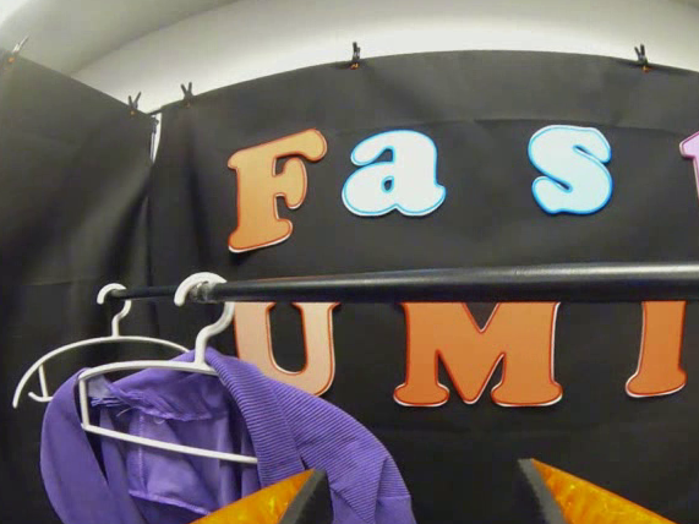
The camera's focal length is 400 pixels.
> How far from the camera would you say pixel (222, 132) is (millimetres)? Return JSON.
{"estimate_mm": 1111}
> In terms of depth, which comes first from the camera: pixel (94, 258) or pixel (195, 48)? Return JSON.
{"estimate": "pixel (94, 258)"}
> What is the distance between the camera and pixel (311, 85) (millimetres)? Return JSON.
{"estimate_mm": 1049}
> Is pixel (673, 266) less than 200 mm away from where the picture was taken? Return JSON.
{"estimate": true}
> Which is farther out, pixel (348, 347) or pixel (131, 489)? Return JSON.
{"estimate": "pixel (348, 347)"}
